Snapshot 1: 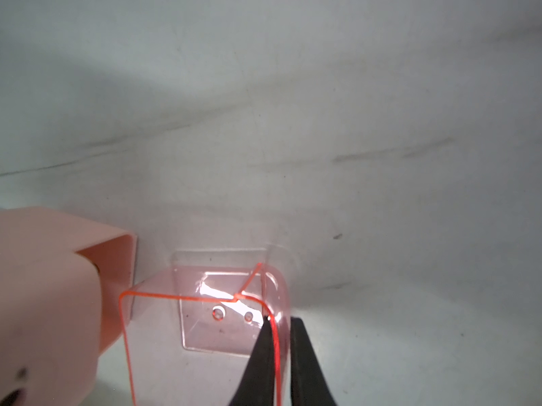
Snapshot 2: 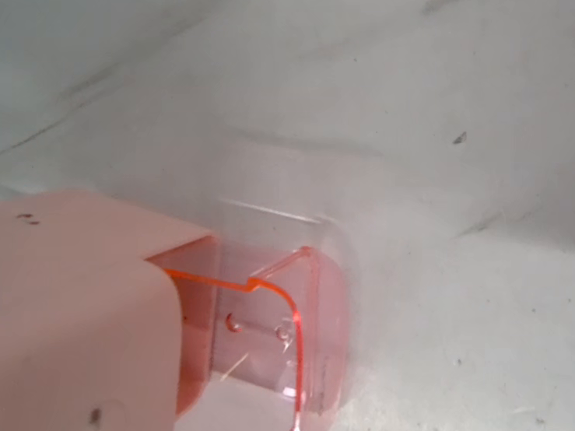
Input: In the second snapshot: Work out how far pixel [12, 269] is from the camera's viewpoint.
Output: Roughly 136 mm.
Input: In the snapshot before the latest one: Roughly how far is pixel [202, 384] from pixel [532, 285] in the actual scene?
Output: Roughly 157 mm.
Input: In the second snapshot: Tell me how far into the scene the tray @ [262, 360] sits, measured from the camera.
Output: Roughly 172 mm.
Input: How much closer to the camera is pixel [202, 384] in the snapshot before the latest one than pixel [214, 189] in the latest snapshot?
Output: 46 mm.
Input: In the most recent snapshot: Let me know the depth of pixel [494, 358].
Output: Roughly 132 mm.
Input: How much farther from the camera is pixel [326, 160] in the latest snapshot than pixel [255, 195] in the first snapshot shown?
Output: 45 mm.
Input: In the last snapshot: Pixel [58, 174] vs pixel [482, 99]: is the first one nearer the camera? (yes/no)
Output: No.
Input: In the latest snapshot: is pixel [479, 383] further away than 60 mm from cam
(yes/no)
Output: Yes.
